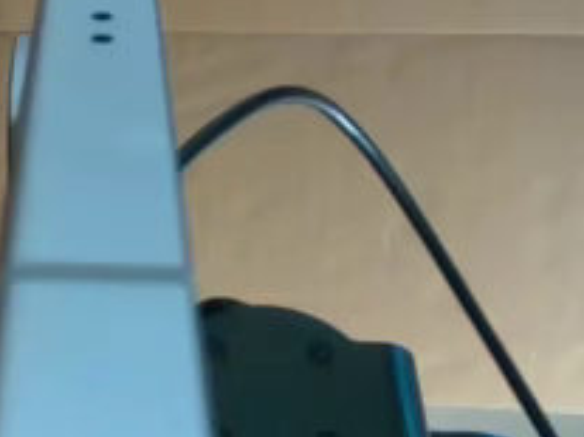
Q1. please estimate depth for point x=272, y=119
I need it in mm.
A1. 971

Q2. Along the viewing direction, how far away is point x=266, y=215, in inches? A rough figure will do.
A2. 39

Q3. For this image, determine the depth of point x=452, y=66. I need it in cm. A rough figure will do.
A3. 97

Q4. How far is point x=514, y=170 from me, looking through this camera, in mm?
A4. 1014

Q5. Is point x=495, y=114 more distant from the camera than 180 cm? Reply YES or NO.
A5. NO

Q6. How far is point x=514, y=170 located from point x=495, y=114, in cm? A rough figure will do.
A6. 6

